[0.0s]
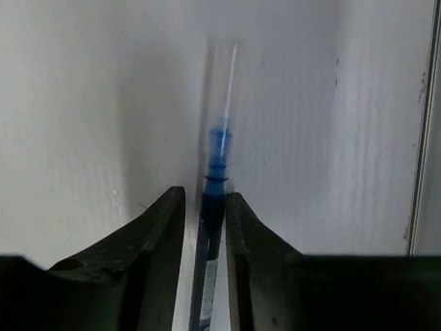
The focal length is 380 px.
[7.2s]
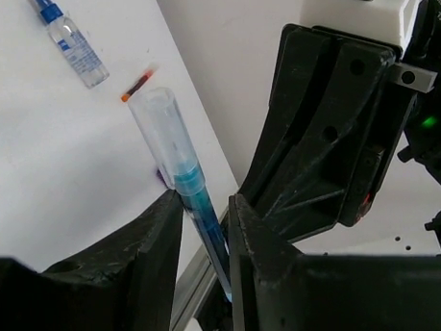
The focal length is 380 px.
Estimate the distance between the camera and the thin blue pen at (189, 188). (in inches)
5.4 in
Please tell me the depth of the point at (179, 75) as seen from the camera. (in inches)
29.4 in
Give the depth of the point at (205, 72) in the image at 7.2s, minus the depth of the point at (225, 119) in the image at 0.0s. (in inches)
27.2 in
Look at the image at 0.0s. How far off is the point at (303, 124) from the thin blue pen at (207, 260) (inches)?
2.6 in
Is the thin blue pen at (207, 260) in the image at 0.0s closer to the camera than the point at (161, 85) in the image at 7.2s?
yes
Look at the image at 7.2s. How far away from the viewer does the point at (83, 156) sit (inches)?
17.8 in
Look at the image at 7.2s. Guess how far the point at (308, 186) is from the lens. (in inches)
7.8 in
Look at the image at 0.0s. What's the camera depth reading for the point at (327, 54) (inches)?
5.2 in
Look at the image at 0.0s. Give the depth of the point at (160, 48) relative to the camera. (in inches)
5.2 in
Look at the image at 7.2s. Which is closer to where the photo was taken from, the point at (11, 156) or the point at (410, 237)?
the point at (11, 156)
